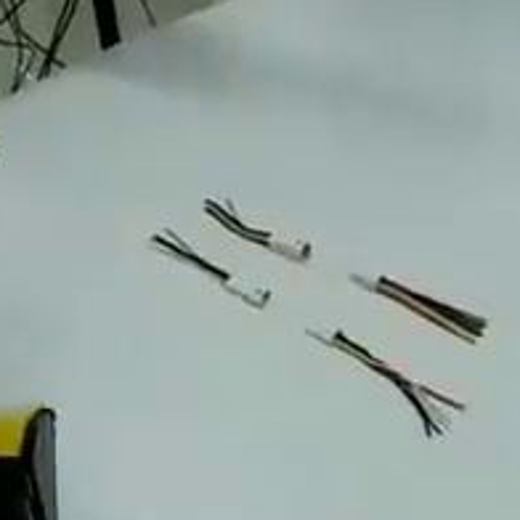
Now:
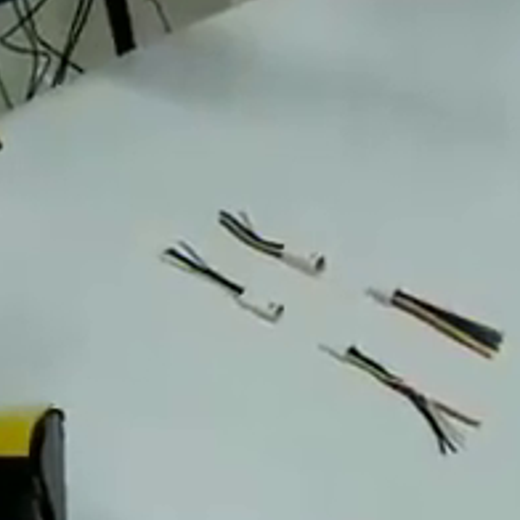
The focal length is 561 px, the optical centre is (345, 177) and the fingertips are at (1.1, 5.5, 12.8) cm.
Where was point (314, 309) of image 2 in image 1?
[300, 295]
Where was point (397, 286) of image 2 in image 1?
[381, 273]
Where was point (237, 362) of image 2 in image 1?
[222, 349]
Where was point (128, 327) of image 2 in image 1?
[115, 316]
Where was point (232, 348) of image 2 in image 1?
[217, 336]
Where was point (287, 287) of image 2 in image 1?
[274, 274]
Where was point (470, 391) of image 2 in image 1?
[455, 379]
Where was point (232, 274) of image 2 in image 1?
[218, 260]
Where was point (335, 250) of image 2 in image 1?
[320, 237]
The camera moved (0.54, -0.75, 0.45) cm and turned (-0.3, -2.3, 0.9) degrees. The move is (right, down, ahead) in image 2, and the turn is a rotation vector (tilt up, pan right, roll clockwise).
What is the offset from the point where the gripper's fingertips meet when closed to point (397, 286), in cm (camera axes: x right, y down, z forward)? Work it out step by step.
In image 1: (381, 273)
Lens distortion: too large to triangulate
Depth ≈ 32.1 cm
Right of the camera ≈ 3.0 cm
Down from the camera ≈ 6.4 cm
Offset = (right, down, depth) − fingertips = (3.0, 6.4, 32.1) − (1.1, 5.5, 12.8) = (1.9, 0.9, 19.3) cm
Would closing now pinch that exact spot? no
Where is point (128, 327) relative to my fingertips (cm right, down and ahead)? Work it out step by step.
In image 1: (115, 316)
Lens distortion: too large to triangulate
Depth ≈ 30.0 cm
Right of the camera ≈ -12.6 cm
Down from the camera ≈ 8.8 cm
Offset = (right, down, depth) − fingertips = (-12.6, 8.8, 30.0) − (1.1, 5.5, 12.8) = (-13.7, 3.3, 17.2) cm
Would closing now pinch that exact spot? no
